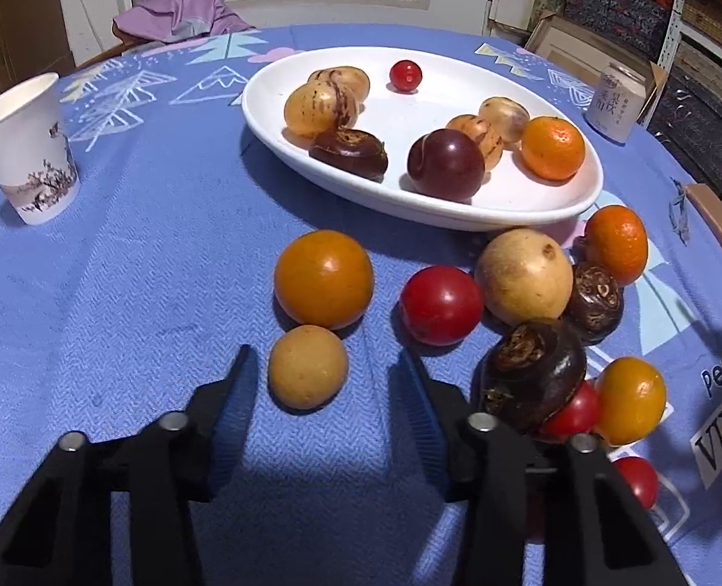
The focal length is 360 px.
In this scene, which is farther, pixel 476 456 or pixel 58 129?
pixel 58 129

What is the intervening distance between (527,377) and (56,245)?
0.781ft

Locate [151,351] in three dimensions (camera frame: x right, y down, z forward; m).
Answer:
(-0.083, 0.025, 0.124)

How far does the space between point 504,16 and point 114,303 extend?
1694mm

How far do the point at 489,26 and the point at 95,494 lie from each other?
1.719m

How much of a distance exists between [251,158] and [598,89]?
0.406m

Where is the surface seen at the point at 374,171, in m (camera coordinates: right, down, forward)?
(0.008, -0.061, 0.174)

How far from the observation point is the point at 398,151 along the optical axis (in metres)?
0.217

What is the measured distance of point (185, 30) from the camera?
680mm

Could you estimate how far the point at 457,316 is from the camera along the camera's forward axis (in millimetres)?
127

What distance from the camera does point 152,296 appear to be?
13.9 cm

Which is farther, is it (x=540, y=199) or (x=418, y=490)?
(x=540, y=199)

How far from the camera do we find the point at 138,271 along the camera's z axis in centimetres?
14.6

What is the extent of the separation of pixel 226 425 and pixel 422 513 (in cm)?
7.2

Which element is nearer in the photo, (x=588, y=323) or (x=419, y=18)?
(x=588, y=323)

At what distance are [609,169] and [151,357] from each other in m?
0.389

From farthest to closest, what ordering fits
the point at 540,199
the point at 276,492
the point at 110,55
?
the point at 110,55 > the point at 540,199 > the point at 276,492

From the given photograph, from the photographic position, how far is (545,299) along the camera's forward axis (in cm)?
13.0

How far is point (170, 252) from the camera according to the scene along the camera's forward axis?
15.5 centimetres

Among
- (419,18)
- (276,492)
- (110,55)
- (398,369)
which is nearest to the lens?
(276,492)

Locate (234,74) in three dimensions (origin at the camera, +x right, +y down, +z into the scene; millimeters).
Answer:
(-127, -226, 299)

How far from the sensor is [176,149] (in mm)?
209

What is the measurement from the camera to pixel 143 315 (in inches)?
5.24
